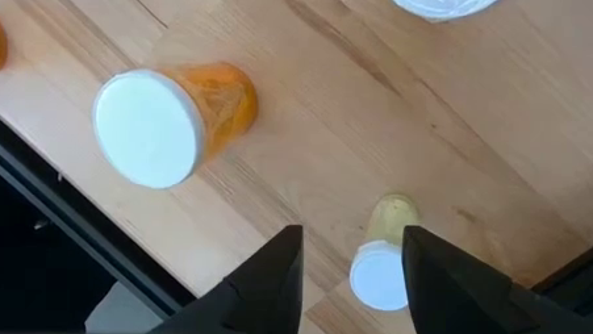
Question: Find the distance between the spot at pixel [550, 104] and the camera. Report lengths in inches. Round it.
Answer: 7 in.

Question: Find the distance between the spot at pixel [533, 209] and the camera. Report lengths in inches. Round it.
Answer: 8 in.

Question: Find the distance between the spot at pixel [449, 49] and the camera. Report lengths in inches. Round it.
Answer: 7 in.

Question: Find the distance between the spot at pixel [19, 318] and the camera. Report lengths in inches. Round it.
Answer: 25 in.

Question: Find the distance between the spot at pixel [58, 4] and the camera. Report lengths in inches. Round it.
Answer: 9 in.

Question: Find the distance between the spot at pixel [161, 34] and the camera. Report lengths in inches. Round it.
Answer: 8 in.

